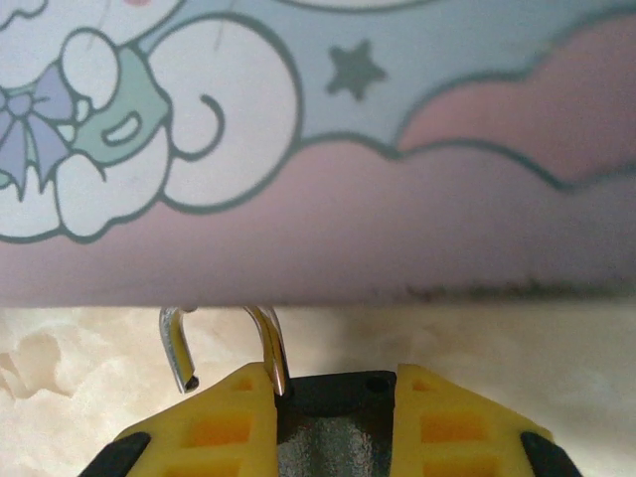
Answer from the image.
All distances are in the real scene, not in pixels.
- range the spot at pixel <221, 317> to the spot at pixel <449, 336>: 72 millimeters
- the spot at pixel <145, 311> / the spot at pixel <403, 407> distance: 104 millimeters
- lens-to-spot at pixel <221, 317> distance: 129 millimeters
